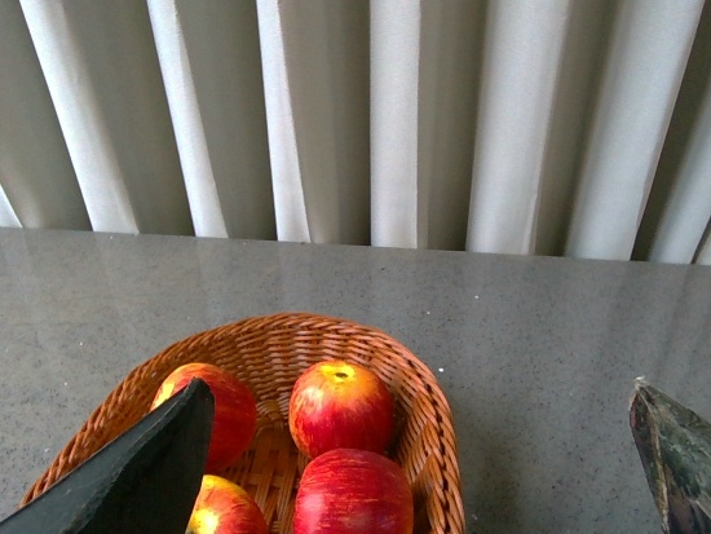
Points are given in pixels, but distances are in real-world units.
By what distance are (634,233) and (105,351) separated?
63.2cm

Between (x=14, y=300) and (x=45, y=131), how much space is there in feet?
0.829

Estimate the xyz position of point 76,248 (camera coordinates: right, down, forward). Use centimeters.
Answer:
(-38.7, -2.5, 72.5)

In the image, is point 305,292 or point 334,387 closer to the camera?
point 334,387

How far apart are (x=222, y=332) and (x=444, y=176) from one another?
377 millimetres

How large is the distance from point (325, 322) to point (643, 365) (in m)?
0.310

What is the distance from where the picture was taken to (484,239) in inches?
27.15

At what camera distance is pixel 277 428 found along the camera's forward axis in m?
0.398

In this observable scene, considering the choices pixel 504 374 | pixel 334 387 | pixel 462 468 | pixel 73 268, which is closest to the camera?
pixel 334 387

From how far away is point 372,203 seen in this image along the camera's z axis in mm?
689

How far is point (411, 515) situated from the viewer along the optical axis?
26.6 centimetres

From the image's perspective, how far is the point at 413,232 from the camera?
2.249ft

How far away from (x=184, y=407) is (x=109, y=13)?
2.214ft

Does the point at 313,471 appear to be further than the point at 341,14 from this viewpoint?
No

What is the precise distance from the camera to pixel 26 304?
0.602 m

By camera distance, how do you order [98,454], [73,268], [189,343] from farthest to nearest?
[73,268] → [189,343] → [98,454]

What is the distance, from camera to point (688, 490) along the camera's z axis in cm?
7.8

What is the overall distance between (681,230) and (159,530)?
2.361ft

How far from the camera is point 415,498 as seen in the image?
0.301 meters

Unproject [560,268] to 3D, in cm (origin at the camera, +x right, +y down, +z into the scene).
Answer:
(26.2, 0.2, 65.1)

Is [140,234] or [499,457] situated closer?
[499,457]

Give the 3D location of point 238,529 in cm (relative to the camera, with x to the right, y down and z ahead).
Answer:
(-5.7, 12.9, 24.8)

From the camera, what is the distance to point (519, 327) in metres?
0.536
